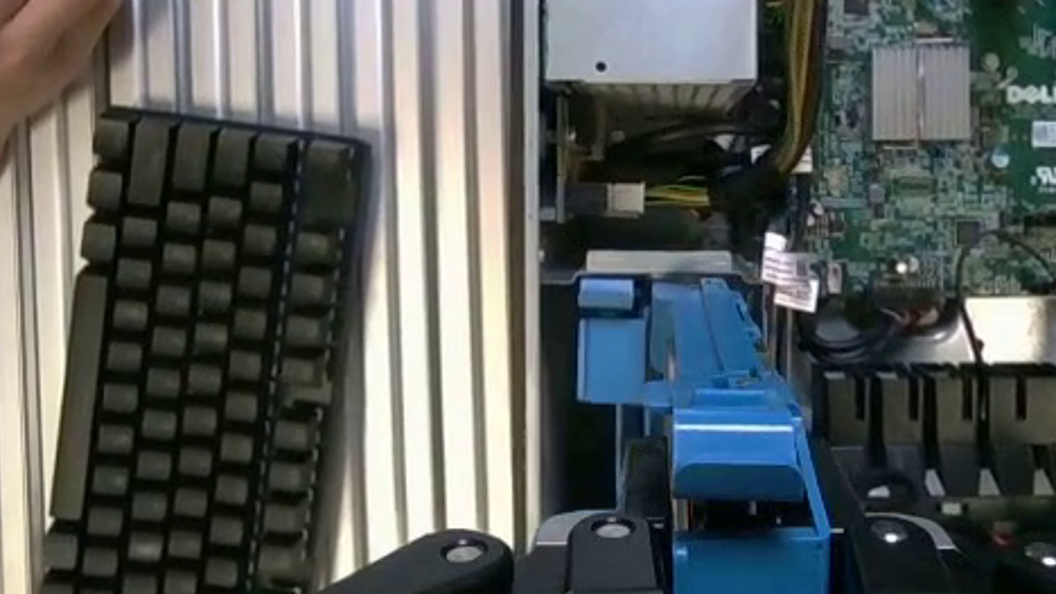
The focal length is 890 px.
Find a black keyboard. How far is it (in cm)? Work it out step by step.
Position in the image: (220, 240)
Edges: (62, 415), (319, 449)
Span in pixels = sqrt((319 - 62)^2 + (449 - 415)^2) = 259 px
Physical span ≈ 11.8 cm
Depth = focal length * physical span / span in pixels = 890 * 11.8 / 259 = 40.5 cm
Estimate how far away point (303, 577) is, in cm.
41.4
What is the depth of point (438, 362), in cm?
44.0
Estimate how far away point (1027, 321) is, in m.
0.42
